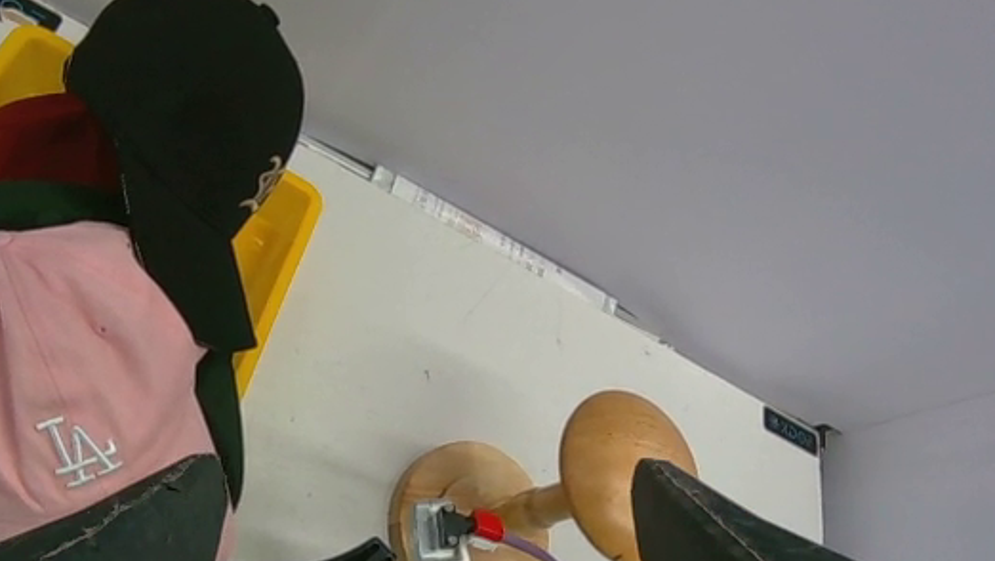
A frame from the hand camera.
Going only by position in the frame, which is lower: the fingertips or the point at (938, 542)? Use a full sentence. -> In the frame, the point at (938, 542) appears lower than the fingertips.
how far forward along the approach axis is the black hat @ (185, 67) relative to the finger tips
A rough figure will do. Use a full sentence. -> Measured along the approach axis, the fingertips are short of the black hat @ (185, 67) by 0.33 m.
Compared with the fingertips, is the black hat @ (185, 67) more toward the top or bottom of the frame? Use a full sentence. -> The black hat @ (185, 67) is nearer the top of the frame than the fingertips.
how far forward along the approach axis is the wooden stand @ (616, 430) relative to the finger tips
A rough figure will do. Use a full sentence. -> Measured along the approach axis, the fingertips are short of the wooden stand @ (616, 430) by 0.21 m.
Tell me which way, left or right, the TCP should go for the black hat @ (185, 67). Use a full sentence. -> For alignment with the black hat @ (185, 67), the direction of travel is left.
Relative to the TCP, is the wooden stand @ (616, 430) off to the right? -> Yep.
